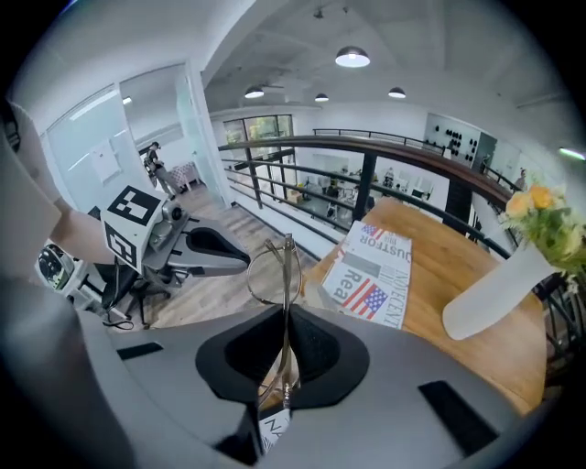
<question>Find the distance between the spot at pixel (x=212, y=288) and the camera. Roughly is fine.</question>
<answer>112 cm.</answer>
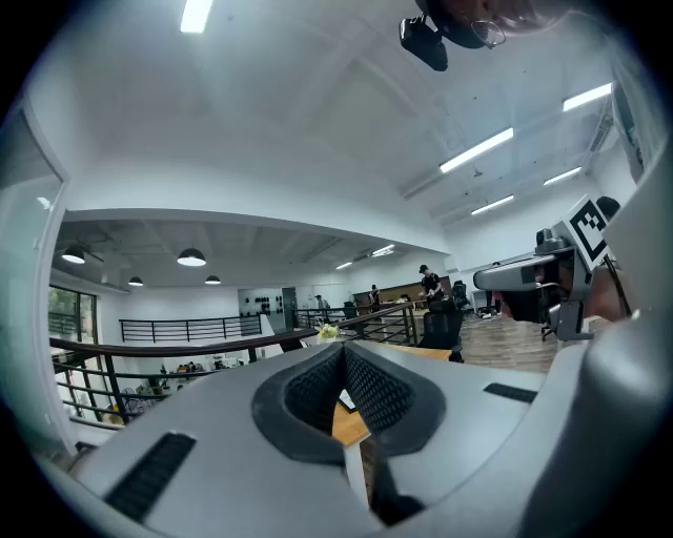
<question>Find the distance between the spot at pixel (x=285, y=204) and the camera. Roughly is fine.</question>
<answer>175 cm.</answer>
